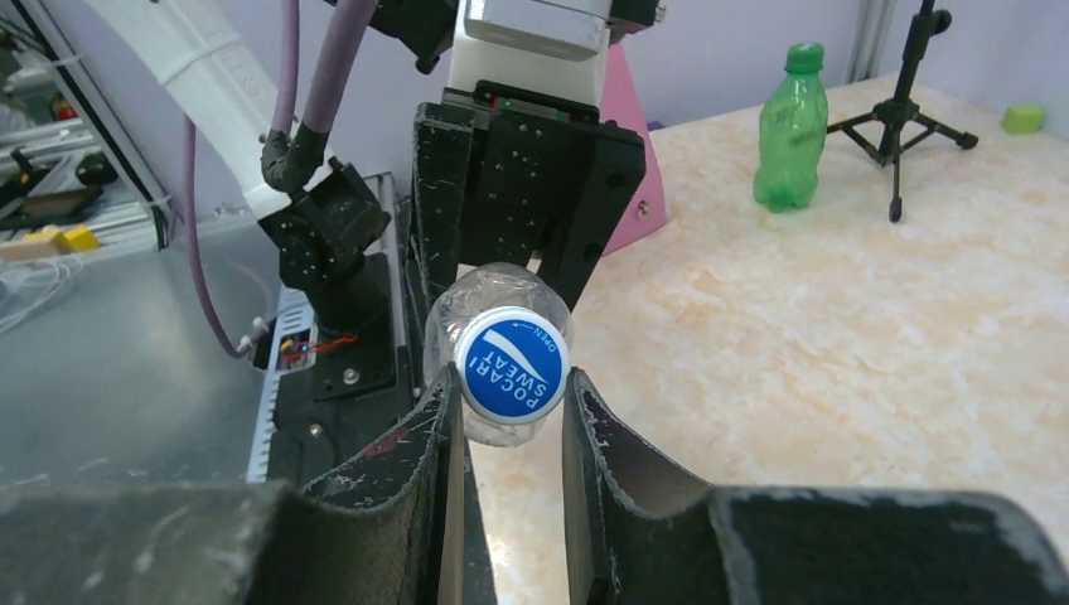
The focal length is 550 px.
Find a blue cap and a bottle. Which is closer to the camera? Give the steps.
Blue cap: at (513, 362), depth ≈ 14.2 cm
Bottle: at (796, 107), depth ≈ 49.9 cm
Comparison: 14.2 < 49.9
Answer: blue cap
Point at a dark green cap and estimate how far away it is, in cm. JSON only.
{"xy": [807, 53], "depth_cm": 47.6}
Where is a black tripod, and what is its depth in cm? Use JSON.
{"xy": [896, 112], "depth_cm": 55.6}
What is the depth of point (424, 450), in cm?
9.0
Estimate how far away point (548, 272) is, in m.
0.236
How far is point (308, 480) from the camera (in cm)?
39.5
